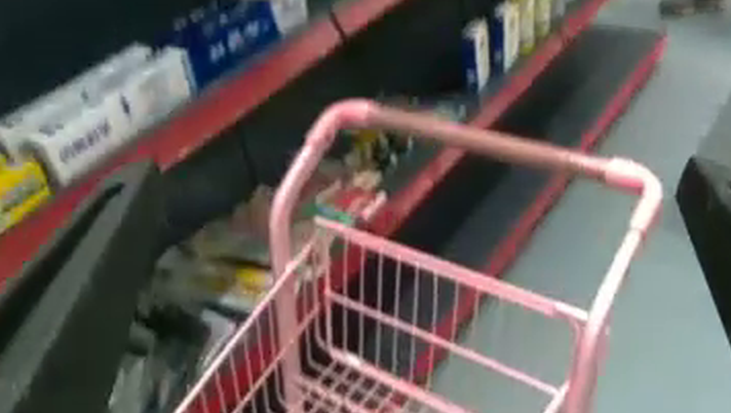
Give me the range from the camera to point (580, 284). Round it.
1.7 m

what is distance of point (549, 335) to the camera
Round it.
1.6 m

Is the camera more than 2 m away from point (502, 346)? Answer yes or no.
no

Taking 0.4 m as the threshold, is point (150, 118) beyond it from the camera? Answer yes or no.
yes

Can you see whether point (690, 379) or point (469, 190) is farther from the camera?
point (469, 190)

